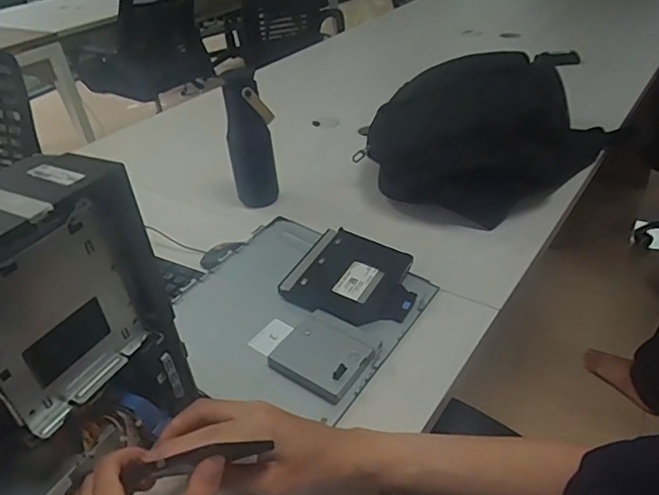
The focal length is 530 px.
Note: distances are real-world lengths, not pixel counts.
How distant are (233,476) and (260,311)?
27.0cm

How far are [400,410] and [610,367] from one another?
1161 millimetres

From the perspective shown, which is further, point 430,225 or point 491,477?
point 430,225

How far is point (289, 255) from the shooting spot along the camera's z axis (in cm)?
74.3

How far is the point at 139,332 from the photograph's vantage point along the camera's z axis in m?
0.479

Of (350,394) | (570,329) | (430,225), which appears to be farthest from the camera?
(570,329)

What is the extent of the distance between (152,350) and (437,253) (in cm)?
44.7

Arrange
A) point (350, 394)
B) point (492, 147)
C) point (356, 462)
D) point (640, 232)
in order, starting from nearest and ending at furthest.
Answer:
point (356, 462) → point (350, 394) → point (492, 147) → point (640, 232)

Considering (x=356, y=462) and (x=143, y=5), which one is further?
(x=143, y=5)

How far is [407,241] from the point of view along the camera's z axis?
2.595 ft

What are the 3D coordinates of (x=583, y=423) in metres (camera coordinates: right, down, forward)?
(0.675, 0.466, 1.410)

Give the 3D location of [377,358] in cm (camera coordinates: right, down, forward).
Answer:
(5.4, 12.4, 59.6)

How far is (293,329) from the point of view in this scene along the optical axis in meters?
0.629

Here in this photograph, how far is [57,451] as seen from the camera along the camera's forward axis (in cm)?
45.0

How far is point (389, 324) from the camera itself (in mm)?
643

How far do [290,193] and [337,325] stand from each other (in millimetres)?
374

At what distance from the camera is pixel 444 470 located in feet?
1.512

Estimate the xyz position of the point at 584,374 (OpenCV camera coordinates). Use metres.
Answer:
(0.726, 0.361, 1.512)

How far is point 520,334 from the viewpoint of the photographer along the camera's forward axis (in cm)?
161.8

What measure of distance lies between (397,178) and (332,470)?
1.597ft

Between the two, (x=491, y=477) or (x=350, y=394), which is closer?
(x=491, y=477)

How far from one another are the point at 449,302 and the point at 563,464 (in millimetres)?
240

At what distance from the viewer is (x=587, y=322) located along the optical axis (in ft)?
5.354
